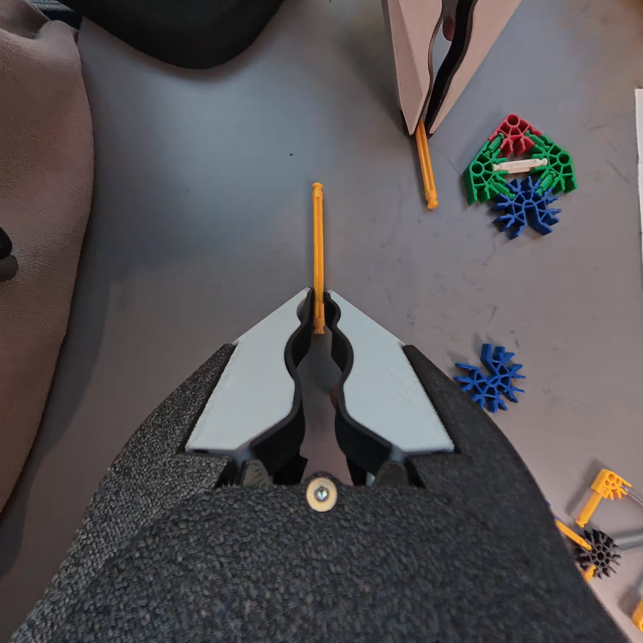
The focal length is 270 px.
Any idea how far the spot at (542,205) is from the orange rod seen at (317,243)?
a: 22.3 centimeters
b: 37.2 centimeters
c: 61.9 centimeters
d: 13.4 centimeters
d: 13.4 centimeters
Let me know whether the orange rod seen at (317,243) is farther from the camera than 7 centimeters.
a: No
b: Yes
b: Yes
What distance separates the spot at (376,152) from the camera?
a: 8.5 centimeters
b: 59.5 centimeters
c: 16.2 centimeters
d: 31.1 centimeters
c: 16.2 centimeters
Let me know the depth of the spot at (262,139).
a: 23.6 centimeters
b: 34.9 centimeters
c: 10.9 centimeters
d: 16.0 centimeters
d: 16.0 centimeters
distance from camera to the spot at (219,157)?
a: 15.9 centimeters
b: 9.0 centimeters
a: 15.9 centimeters
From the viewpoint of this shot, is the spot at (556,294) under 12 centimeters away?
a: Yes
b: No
b: No
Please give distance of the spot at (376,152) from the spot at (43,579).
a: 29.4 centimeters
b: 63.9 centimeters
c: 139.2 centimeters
a: 29.4 centimeters
